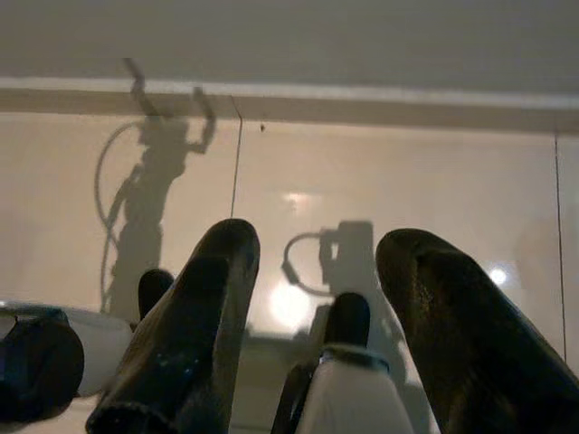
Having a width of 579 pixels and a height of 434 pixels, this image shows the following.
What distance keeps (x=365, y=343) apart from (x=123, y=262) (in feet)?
1.478

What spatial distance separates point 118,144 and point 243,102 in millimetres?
274

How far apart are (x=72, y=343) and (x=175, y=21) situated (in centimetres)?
37.5

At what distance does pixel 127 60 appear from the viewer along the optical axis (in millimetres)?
541

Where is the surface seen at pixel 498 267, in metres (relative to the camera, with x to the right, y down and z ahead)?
(0.363, 0.093, 0.622)

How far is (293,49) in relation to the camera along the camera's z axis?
485 mm

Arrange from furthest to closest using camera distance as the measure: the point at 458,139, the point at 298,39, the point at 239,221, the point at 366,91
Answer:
the point at 458,139 → the point at 366,91 → the point at 298,39 → the point at 239,221

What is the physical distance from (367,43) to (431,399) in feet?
1.530

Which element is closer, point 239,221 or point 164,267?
point 239,221

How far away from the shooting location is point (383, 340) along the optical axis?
0.608m

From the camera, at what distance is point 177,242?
0.667 m

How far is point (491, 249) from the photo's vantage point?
24.67 inches

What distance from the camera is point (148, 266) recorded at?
0.663 metres

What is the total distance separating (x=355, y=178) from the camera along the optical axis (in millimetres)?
660

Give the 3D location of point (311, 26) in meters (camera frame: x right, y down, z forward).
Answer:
(0.028, -0.224, 0.436)

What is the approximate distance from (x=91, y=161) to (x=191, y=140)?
20.1cm

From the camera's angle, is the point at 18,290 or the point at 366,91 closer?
the point at 366,91

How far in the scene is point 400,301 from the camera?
0.292 ft

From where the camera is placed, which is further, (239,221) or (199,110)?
(199,110)

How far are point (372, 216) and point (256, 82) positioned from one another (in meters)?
0.300

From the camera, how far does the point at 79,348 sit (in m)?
0.332

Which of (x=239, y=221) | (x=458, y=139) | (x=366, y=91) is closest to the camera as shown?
(x=239, y=221)

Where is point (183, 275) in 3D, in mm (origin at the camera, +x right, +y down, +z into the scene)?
(-20, 12, 70)
